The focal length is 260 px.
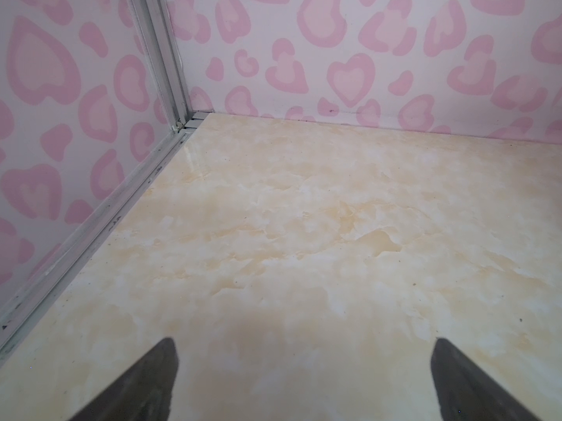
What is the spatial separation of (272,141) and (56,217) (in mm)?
267

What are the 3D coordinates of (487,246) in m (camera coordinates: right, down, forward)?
(0.204, 0.033, 0.243)

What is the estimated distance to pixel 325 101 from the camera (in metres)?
0.430

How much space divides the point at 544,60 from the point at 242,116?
0.443 metres

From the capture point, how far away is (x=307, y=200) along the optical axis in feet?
0.976

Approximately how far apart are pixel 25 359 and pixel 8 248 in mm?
128

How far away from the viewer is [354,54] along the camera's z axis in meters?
0.376

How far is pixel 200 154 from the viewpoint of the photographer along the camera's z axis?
0.366m

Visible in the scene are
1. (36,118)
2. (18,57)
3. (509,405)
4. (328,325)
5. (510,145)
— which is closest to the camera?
(509,405)

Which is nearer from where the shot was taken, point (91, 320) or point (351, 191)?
point (91, 320)

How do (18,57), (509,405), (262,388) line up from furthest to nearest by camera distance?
1. (18,57)
2. (262,388)
3. (509,405)

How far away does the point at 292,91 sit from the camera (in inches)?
16.95

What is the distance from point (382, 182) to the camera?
0.314 metres

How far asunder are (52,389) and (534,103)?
61.8 centimetres

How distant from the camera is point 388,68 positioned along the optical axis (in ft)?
1.235

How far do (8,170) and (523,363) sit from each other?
45.7cm

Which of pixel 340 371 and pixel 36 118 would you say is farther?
pixel 36 118

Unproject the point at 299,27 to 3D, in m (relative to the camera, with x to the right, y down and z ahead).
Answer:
(0.027, -0.248, 0.370)

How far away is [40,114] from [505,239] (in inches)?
19.13

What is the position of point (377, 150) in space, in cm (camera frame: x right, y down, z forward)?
(13.8, -8.1, 36.2)

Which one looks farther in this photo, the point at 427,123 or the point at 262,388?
the point at 427,123

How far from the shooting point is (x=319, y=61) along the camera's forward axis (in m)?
0.393

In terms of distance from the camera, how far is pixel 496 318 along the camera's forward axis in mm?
197
